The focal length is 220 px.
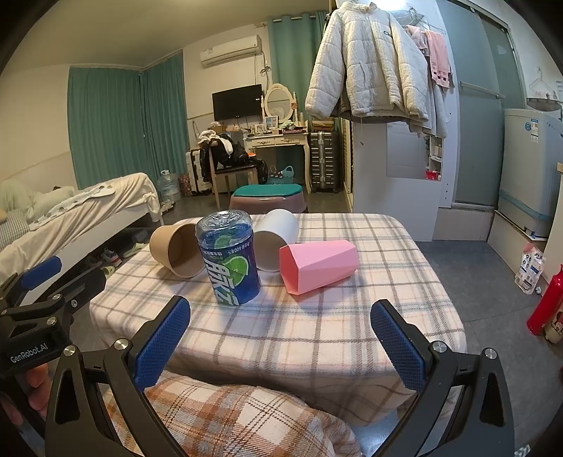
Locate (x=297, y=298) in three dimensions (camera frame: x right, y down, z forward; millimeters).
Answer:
(20, 82, 273)

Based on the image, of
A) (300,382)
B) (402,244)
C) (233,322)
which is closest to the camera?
(300,382)

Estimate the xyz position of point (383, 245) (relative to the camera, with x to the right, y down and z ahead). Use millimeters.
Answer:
(186, 18, 365)

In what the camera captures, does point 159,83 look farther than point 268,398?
Yes

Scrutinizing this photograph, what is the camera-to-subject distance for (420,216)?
1221 millimetres

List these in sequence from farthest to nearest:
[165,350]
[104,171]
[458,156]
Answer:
[104,171] > [458,156] > [165,350]

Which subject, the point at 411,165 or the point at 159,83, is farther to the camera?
the point at 159,83

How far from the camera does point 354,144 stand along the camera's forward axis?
3.680ft

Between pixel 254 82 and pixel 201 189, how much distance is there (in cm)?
166.9

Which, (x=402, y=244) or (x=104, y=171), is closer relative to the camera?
(x=402, y=244)

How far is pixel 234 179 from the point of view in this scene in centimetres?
268.3

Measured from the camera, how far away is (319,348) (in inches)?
7.85

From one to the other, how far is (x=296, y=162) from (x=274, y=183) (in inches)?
27.00

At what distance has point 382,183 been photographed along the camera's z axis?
46.61 inches

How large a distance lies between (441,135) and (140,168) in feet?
13.15

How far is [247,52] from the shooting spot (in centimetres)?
210.0

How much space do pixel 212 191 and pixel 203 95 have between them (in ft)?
4.94

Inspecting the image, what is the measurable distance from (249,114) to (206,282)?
2.82 meters

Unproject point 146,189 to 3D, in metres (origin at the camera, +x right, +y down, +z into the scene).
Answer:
(-1.142, -0.393, 1.560)

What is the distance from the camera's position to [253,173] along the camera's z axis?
73.78 inches

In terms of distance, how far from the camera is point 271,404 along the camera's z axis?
14.2cm

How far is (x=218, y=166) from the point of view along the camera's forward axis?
197.1 centimetres

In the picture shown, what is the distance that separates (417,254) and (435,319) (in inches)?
5.99
